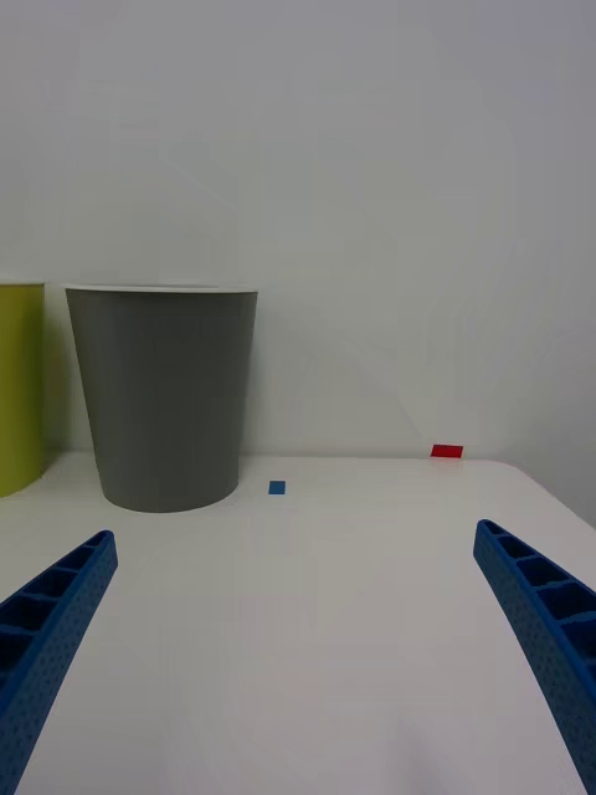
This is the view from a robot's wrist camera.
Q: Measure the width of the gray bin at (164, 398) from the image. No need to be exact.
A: The gray bin at (164, 398) is approximately 7 inches in width.
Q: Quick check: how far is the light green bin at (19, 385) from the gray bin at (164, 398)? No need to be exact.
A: The 3D distance between the light green bin at (19, 385) and the gray bin at (164, 398) comes to 7 inches.
